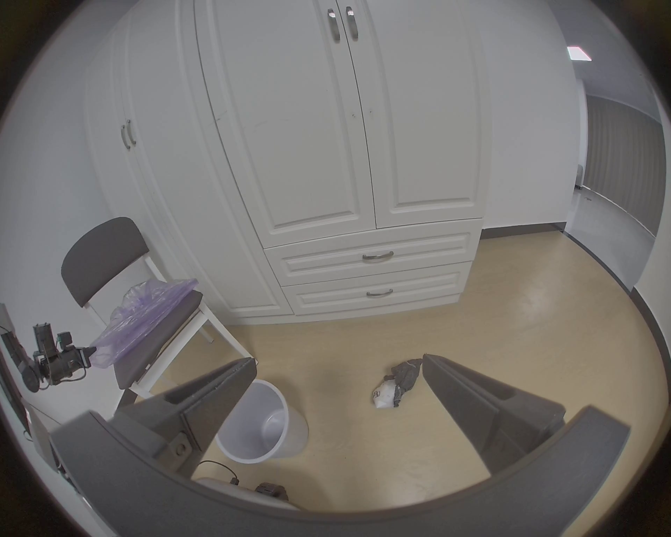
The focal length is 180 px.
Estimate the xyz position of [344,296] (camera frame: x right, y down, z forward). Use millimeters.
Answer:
(38, 113, 759)

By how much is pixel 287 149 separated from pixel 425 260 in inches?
23.20

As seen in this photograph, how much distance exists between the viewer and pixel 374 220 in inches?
21.82

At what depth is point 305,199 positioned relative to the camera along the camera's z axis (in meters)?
0.52

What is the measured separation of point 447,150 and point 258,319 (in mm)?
1051

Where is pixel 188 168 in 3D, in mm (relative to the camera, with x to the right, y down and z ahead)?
(-478, -326, 438)

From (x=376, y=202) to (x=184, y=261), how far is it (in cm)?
82.9

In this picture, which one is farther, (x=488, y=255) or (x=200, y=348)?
(x=488, y=255)

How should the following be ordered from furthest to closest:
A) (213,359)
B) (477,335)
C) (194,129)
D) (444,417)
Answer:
(213,359)
(477,335)
(444,417)
(194,129)

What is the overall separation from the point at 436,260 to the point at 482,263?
64.8 cm

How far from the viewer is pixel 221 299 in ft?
2.64

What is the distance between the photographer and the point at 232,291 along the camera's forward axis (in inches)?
30.12

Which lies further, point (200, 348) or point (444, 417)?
point (200, 348)

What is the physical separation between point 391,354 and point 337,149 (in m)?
0.74

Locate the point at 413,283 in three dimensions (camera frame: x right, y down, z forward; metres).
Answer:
(0.317, 0.056, 0.703)

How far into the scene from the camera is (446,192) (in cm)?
48.7

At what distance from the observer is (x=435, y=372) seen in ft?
0.25

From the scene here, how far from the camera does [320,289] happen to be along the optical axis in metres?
0.73

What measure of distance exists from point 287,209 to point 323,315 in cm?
52.4

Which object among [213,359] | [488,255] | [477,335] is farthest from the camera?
[488,255]

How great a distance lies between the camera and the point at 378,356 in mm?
680

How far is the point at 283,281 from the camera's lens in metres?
0.72

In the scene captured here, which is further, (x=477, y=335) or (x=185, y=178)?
(x=477, y=335)
